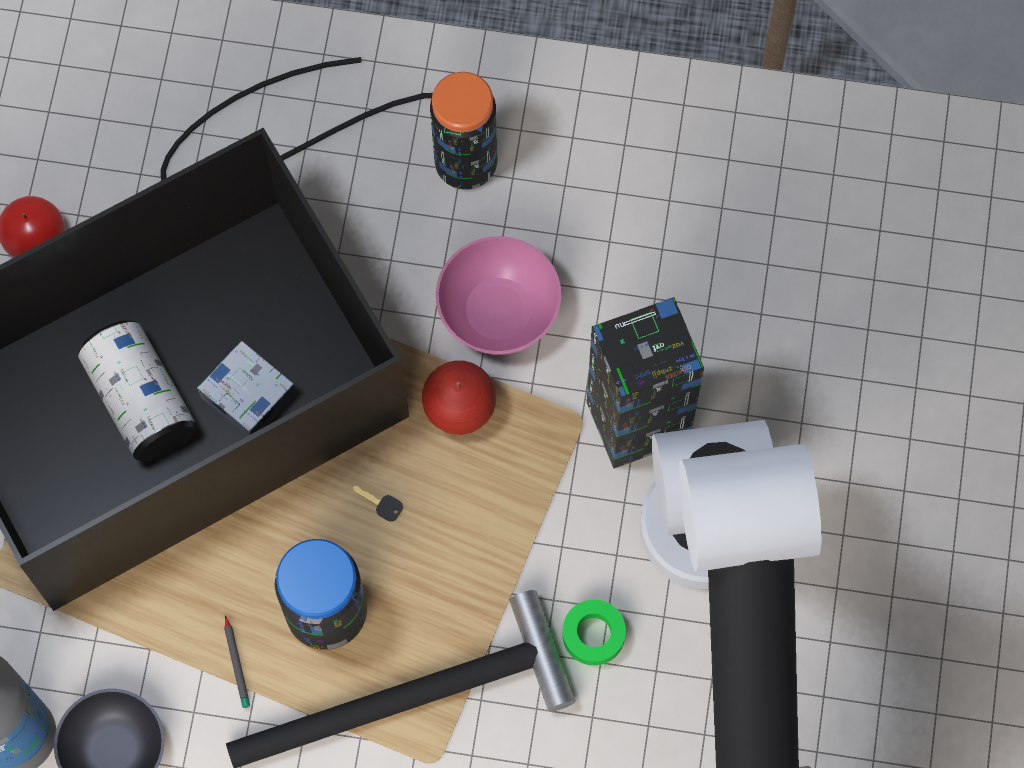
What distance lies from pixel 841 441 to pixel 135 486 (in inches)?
26.41

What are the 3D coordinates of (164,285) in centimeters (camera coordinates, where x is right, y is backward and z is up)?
(-33.7, -252.5, 9.6)

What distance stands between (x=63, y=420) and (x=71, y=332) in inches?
3.51

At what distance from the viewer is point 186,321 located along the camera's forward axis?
2513 millimetres

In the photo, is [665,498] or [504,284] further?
[504,284]

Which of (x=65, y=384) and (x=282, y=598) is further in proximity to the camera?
(x=65, y=384)

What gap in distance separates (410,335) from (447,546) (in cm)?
21.4

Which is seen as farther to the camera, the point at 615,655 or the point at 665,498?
the point at 615,655

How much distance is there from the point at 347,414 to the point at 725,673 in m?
0.468

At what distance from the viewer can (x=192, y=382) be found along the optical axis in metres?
2.493

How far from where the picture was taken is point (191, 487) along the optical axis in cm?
232.6

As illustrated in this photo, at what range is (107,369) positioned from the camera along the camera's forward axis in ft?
7.980

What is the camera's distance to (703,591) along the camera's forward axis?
2.432m

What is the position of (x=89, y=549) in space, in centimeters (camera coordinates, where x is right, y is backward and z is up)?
(-37.7, -232.7, -14.8)

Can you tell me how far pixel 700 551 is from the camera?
203.3 cm

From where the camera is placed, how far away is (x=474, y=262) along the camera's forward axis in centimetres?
251.4

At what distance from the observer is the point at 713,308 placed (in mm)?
2520
